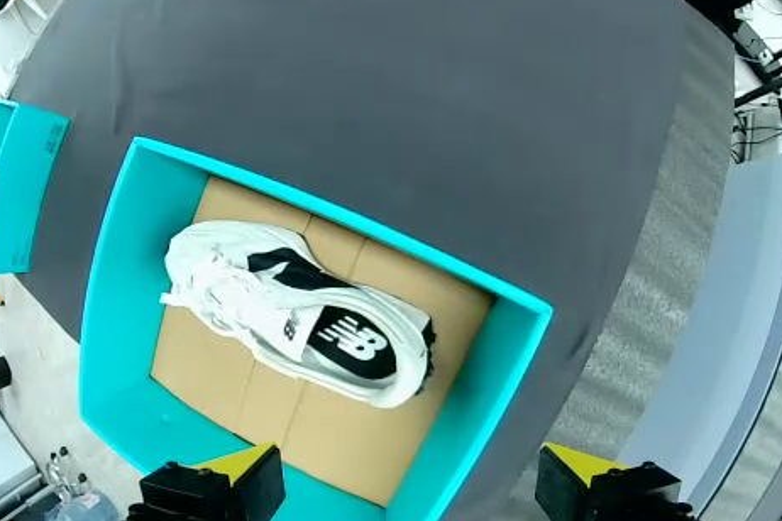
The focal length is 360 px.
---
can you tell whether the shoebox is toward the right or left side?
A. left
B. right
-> A.
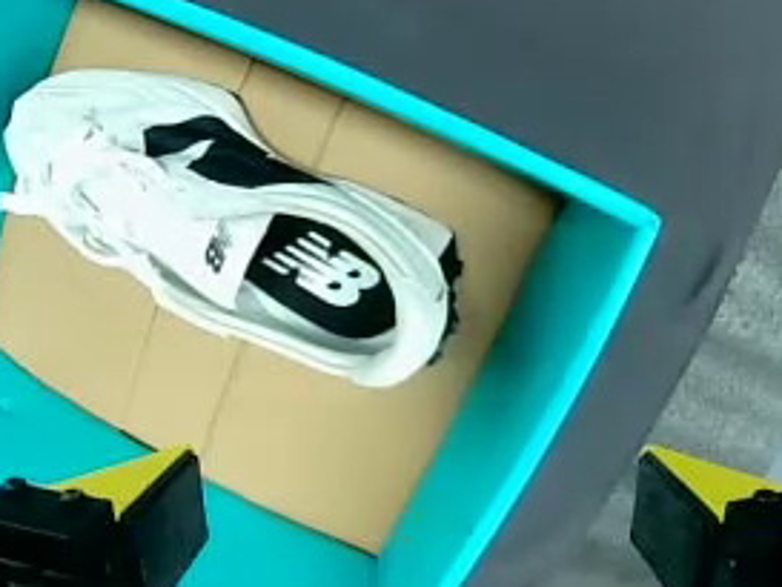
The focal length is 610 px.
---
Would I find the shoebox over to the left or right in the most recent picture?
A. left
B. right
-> A.
